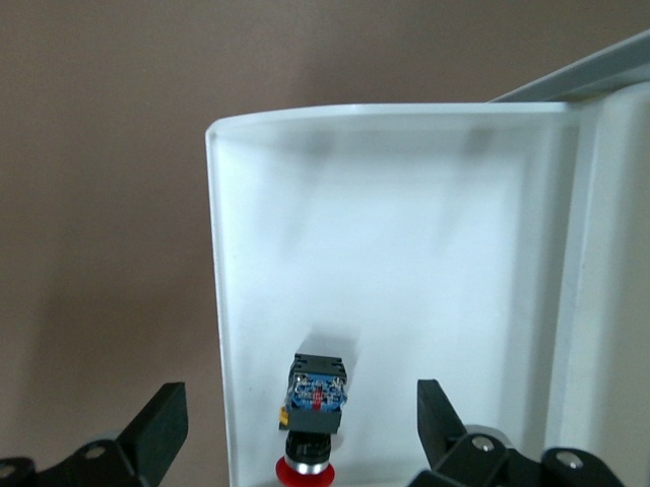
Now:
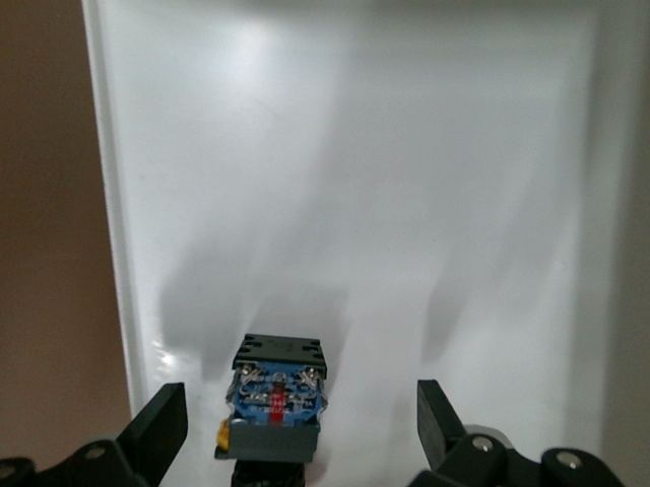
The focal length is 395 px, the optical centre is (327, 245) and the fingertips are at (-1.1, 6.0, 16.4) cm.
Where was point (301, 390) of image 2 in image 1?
[332, 391]
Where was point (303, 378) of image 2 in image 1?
[333, 384]
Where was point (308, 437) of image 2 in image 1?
[334, 419]
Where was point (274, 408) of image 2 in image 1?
[316, 401]
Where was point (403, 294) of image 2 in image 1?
[397, 331]
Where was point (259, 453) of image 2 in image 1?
[304, 427]
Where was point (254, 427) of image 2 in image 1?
[302, 412]
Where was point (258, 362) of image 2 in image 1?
[307, 374]
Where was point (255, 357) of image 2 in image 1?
[304, 371]
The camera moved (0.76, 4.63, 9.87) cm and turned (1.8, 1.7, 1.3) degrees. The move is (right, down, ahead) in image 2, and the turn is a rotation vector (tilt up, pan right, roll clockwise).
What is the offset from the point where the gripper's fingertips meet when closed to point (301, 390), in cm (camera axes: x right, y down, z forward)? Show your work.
In image 1: (332, 391)
Lens distortion: small
Corrected for the turn = (332, 391) rotated by (-1.8, -1.7, -1.3) degrees = (324, 405)
Shift in x = 324 - 301 = 23 px
Pixels from centre = 324 - 327 = -3 px
Depth = (focal length * move right - pixels from centre * move ahead) / shift = (395 * 0.76 - (-3) * 9.87) / 23 = (300.2 - (-29.61)) / 23 = 329.81 / 23 = 14.3 cm
Right of the camera = (x - centre x) * depth / focal length = (301 - 327) * 14.3 / 395 = -0.9 cm
Down from the camera = (y - centre y) * depth / focal length = (390 - 245) * 14.3 / 395 = 5.2 cm
From the fingertips = (right, down, depth) - fingertips = (-0.9, 5.2, 14.3) - (-1.1, 6.0, 16.4) = (0.2, -0.8, -2.1) cm
Between the fingers? yes
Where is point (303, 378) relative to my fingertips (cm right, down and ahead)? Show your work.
In image 1: (333, 384)
Lens distortion: small
Corrected for the turn = (333, 384) rotated by (-1.8, -1.7, -1.3) degrees = (325, 398)
Shift in x = 325 - 303 = 22 px
Pixels from centre = 325 - 327 = -2 px
Depth = (focal length * move right - pixels from centre * move ahead) / shift = (395 * 0.76 - (-2) * 9.87) / 22 = (300.2 - (-19.74)) / 22 = 319.94 / 22 = 14.5 cm
Right of the camera = (x - centre x) * depth / focal length = (303 - 327) * 14.5 / 395 = -0.9 cm
Down from the camera = (y - centre y) * depth / focal length = (378 - 245) * 14.5 / 395 = 4.9 cm
From the fingertips = (right, down, depth) - fingertips = (-0.9, 4.9, 14.5) - (-1.1, 6.0, 16.4) = (0.2, -1.1, -1.9) cm
Between the fingers? maybe
